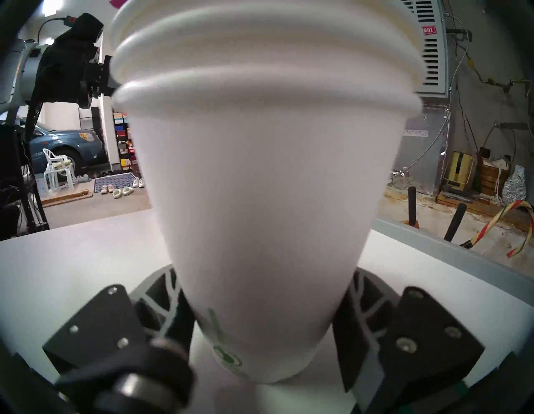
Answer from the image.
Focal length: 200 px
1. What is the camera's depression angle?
22 deg.
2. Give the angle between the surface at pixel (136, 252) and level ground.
0 deg.
